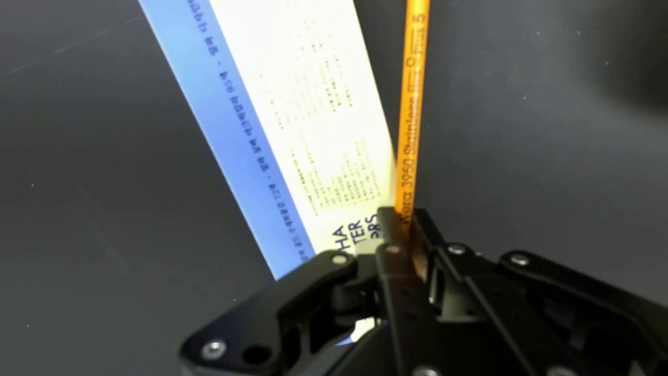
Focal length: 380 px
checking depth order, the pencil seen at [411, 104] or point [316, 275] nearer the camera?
point [316, 275]
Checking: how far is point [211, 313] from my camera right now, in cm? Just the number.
25.7
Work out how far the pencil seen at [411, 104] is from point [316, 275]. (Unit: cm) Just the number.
6.9
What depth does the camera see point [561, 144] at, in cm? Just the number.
20.7
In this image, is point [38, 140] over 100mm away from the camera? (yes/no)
Yes.
